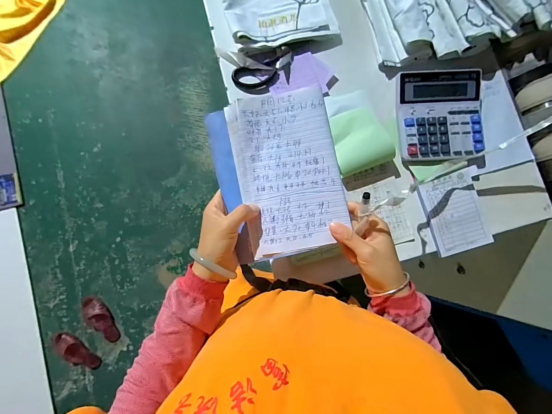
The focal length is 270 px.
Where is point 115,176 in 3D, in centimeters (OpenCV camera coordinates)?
(-77.1, -14.5, 129.8)

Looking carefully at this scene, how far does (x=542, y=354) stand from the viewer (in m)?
0.75

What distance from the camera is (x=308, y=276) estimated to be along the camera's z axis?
0.47 m

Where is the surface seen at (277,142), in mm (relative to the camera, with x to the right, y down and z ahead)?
(2, -86, 362)

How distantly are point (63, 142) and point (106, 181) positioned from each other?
279 millimetres

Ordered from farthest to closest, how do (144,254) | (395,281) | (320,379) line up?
(144,254) > (395,281) > (320,379)

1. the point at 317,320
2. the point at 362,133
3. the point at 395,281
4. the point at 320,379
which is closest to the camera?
the point at 320,379

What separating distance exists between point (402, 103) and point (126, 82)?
1391 millimetres

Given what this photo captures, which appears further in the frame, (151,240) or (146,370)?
(151,240)

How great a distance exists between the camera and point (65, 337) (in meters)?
1.16

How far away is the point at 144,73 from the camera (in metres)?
1.38

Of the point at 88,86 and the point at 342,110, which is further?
the point at 88,86

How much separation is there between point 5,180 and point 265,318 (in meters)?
1.56

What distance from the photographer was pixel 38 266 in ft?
3.94

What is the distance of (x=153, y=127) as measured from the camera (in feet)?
4.37

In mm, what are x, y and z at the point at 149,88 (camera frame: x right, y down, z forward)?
(-640, -598, 1367)

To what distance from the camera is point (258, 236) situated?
357 millimetres

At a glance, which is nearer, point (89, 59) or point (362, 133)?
point (362, 133)

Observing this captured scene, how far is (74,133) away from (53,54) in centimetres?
42.3

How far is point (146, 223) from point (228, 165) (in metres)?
1.08

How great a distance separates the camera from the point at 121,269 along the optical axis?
1.25 metres

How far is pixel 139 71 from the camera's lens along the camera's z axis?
1.38m

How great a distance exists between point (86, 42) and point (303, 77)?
57.23 inches
